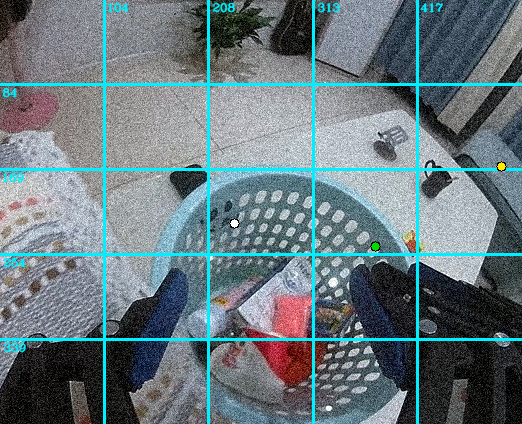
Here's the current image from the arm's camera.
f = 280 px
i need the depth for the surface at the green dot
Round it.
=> 0.31 meters
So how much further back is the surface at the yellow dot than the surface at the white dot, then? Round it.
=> 0.81 meters
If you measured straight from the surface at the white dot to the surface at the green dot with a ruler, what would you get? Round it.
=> 0.17 meters
